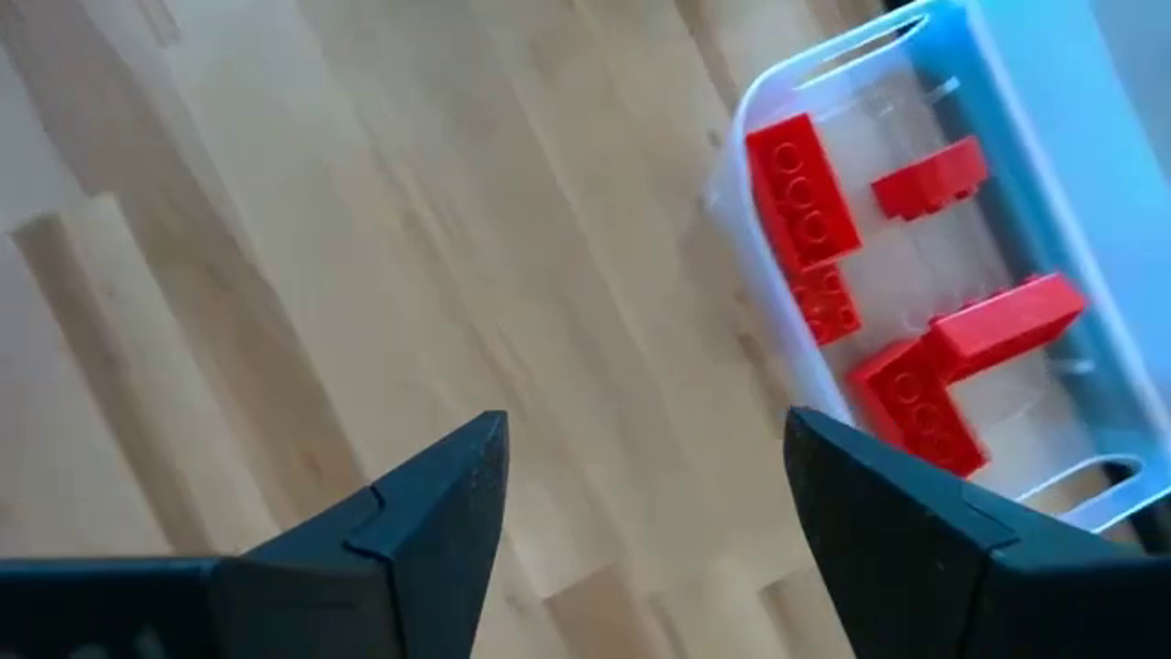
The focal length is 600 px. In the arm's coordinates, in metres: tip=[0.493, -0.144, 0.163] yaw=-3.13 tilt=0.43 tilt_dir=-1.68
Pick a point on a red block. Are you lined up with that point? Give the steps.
Red block: at (802, 209)
Going straight down, the gripper lands at: (600, 396)
Offset right in the image ≈ 0.086 m
Offset up in the image ≈ 0.081 m
Image right, in the arm's axes = (cos(yaw), sin(yaw)) = (cos(-3.13), sin(-3.13)) = (-1.000, -0.012)
Image up, in the arm's axes = (-sin(yaw), cos(yaw)) = (0.012, -1.000)
Move = offset right * image right + offset up * image up = 0.086 * (-1.000, -0.012) + 0.081 * (0.012, -1.000) = (-0.085, -0.082) m
Target = tip + move = (0.493, -0.144) + (-0.085, -0.082) = (0.408, -0.226) m
Length of the move = sqrt((-0.085)^2 + (-0.082)^2) = 0.118 m
Lined up (within 0.02 m)? 0.118 >= 0.02, so no
